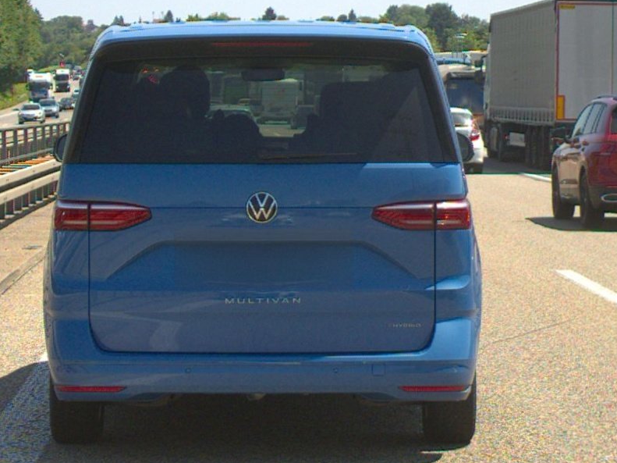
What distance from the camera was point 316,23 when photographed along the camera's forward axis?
11390 mm

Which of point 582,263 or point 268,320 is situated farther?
point 582,263

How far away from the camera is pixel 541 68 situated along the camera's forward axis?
6719 cm

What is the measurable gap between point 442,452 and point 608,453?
28.2 inches

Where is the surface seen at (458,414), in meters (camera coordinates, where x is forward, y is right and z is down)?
(11.13, 0.62, 0.75)

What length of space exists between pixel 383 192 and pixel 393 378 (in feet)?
2.45

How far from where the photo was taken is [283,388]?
35.4 ft

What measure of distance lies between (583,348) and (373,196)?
5.79m

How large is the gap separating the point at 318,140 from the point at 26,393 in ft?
11.3

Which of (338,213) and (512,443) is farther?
(512,443)

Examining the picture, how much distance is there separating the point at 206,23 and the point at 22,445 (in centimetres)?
205

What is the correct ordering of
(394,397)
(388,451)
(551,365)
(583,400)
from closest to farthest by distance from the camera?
(394,397) < (388,451) < (583,400) < (551,365)

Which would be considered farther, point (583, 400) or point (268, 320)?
point (583, 400)

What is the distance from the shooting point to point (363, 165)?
11107 mm

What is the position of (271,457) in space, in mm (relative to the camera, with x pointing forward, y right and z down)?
(11206, -154, 935)

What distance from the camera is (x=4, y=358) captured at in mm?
15598

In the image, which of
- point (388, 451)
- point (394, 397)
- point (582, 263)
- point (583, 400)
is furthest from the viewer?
point (582, 263)

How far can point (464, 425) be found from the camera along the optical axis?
11265 millimetres

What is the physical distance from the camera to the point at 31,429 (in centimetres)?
1251

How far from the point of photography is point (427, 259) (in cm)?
1092

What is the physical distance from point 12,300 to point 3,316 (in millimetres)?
1541

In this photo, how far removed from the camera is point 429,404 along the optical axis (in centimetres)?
1080

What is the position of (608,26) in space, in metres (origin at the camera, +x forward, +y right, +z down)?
(59.69, 6.68, -4.54)
